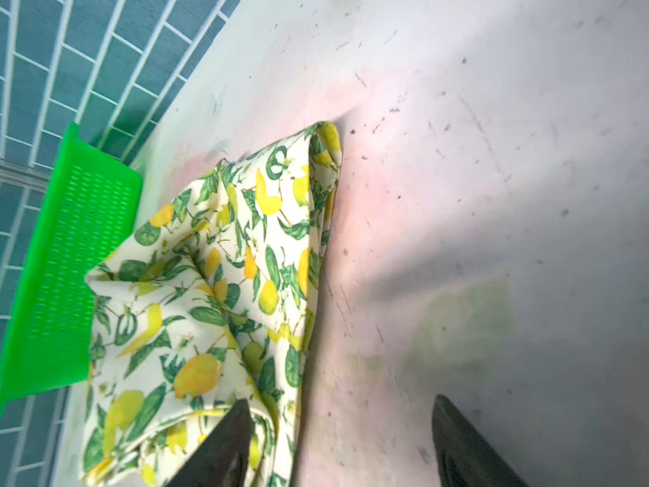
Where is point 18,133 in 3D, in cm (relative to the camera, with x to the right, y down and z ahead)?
(-56.2, -18.9, 54.2)

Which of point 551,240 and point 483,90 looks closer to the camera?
point 551,240

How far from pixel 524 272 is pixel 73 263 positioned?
504mm

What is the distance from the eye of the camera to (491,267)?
0.318 ft

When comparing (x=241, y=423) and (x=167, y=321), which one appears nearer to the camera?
(x=241, y=423)

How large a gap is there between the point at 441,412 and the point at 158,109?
60.7 cm

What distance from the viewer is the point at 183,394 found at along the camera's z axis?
0.130 meters

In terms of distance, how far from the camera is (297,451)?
13.8 centimetres

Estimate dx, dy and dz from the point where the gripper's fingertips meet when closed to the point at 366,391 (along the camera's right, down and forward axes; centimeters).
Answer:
(1.6, 0.8, 2.8)

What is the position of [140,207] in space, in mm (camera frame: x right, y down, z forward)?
(-290, -51, 451)

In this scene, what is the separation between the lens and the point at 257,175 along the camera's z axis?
0.543 ft

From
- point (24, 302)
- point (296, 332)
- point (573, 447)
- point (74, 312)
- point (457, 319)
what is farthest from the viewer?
point (74, 312)

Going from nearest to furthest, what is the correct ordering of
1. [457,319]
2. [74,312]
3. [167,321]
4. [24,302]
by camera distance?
1. [457,319]
2. [167,321]
3. [24,302]
4. [74,312]

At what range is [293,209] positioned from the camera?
144 millimetres

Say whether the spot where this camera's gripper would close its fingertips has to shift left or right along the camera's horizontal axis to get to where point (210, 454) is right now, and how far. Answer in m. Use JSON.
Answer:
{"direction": "left", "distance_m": 0.033}

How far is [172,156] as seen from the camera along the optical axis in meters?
0.394

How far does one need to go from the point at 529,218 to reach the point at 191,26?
1.559 ft

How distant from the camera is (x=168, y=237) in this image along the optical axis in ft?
0.683

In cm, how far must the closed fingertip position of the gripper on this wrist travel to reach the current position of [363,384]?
3.3

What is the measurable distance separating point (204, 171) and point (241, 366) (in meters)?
0.220

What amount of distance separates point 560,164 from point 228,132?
10.72 inches

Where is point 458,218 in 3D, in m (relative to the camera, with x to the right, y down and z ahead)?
(0.055, -0.009, 0.109)

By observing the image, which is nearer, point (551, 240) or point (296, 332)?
point (551, 240)

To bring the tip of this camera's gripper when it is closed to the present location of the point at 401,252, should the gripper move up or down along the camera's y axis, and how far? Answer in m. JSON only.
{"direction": "up", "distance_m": 0.050}

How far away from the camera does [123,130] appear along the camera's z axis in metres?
0.551

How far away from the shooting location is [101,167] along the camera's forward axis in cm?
42.0

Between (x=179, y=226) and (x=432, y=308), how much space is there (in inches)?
7.26
